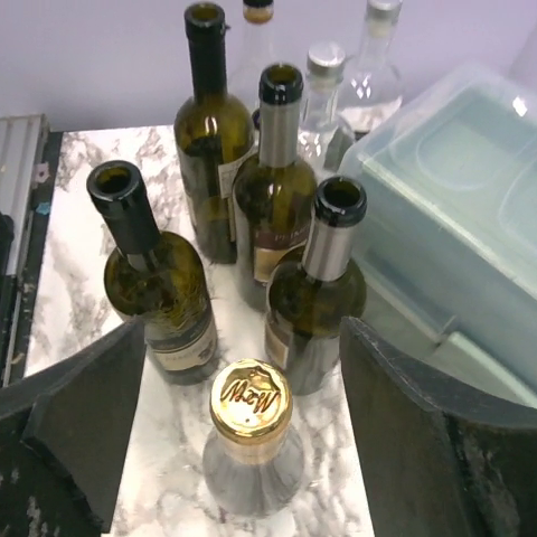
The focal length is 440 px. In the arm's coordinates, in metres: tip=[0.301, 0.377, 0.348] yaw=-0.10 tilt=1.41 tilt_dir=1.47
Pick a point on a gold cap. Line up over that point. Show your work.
Gold cap: pixel (252, 403)
Where the gripper would land: (243, 414)
Offset right in the picture: about 0.004 m
Offset up in the picture: about -0.022 m, after correcting for the viewing angle (in raw pixels, the point is above the landing spot)
Picture right, in the arm's axes = (cos(yaw), sin(yaw)) = (cos(-0.10), sin(-0.10)) = (0.995, -0.100)
Picture up, in the arm's axes = (-sin(yaw), cos(yaw)) = (0.100, 0.995)
Move = offset right * picture right + offset up * picture up = 0.004 * (0.995, -0.100) + (-0.022) * (0.100, 0.995) = (0.002, -0.022) m
Target = tip + move = (0.301, 0.377) + (0.002, -0.022) = (0.303, 0.355) m
Length of the move = sqrt(0.002^2 + (-0.022)^2) = 0.022 m
Lined up before moving (within 0.02 m)? 0.022 >= 0.02, so no
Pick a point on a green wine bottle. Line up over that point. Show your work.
Green wine bottle: pixel (317, 285)
Where the gripper would land: (243, 414)
Offset right in the picture: about 0.047 m
Offset up in the picture: about 0.079 m
Picture right, in the arm's axes = (cos(yaw), sin(yaw)) = (cos(-0.10), sin(-0.10)) = (0.995, -0.100)
Picture up, in the arm's axes = (-sin(yaw), cos(yaw)) = (0.100, 0.995)
Move = offset right * picture right + offset up * picture up = 0.047 * (0.995, -0.100) + 0.079 * (0.100, 0.995) = (0.055, 0.074) m
Target = tip + move = (0.301, 0.377) + (0.055, 0.074) = (0.356, 0.451) m
Length of the move = sqrt(0.055^2 + 0.074^2) = 0.092 m
Lined up before moving (within 0.02 m)? 0.092 >= 0.02, so no
